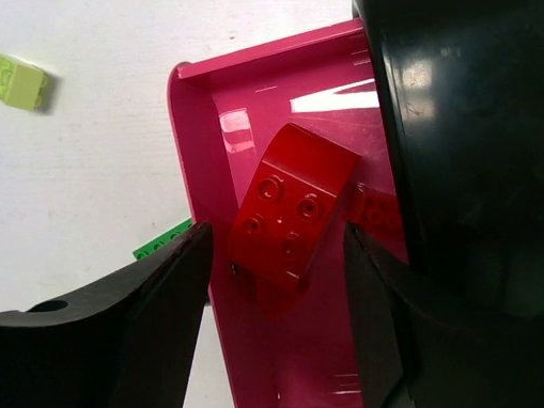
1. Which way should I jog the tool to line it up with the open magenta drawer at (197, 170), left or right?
left
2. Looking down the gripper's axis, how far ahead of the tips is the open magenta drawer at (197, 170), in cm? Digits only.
2.6
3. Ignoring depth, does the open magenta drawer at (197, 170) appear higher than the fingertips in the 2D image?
yes
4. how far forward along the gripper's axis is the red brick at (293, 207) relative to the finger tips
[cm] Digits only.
0.7
